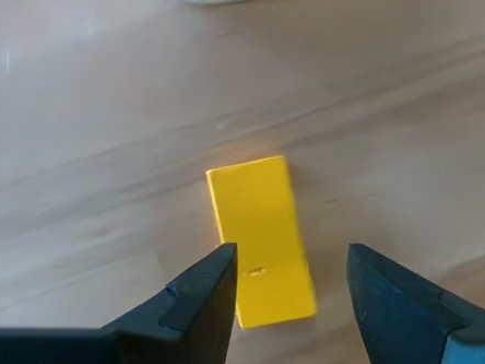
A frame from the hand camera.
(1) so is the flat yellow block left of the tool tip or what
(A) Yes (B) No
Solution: (A) Yes
